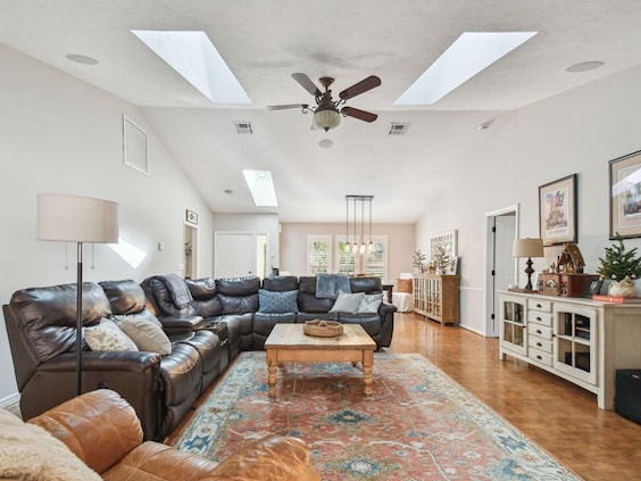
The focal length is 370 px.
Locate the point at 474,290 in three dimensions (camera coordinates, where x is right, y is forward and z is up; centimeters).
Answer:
(260, 634, -85)

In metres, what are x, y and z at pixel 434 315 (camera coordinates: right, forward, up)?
(2.17, 7.13, -1.43)

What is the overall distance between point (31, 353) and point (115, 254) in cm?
236

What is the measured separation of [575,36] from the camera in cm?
287

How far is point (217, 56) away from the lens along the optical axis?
413cm

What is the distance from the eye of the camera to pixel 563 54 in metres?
3.17

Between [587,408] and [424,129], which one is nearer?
[587,408]

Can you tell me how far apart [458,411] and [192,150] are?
5565mm

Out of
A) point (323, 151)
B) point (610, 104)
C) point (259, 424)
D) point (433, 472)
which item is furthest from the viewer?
point (323, 151)

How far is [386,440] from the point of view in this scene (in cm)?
247

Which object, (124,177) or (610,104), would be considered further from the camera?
(124,177)

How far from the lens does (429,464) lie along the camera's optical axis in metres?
2.21

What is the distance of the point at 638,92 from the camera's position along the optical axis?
339 centimetres

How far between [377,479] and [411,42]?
9.99ft

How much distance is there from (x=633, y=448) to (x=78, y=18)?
15.6ft

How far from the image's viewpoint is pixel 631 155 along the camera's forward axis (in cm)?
342

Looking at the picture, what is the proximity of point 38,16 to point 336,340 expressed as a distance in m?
3.38

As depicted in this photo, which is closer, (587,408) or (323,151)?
(587,408)

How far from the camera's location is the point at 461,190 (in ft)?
22.7

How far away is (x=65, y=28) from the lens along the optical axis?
270 centimetres

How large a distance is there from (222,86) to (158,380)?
11.0ft

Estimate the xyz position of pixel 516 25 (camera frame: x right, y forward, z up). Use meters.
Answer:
(1.41, 2.70, 1.55)

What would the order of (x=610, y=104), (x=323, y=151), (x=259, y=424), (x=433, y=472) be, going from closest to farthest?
(x=433, y=472) < (x=259, y=424) < (x=610, y=104) < (x=323, y=151)
